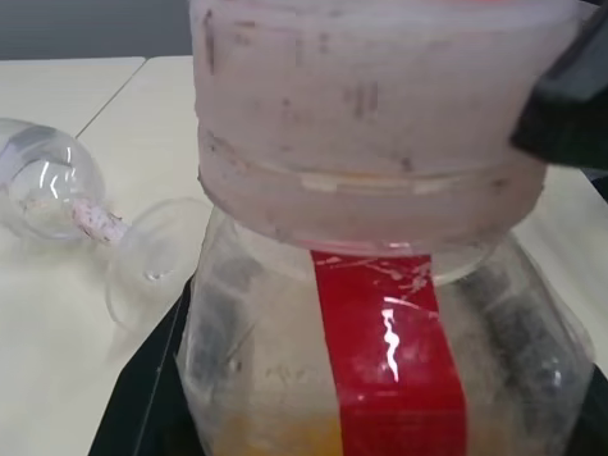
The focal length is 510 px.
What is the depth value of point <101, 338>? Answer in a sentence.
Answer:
It's roughly 240 mm from the lens.
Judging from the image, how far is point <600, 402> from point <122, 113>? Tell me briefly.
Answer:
About 441 mm, straight-line.
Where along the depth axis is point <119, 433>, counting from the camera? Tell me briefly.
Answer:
Roughly 59 mm.
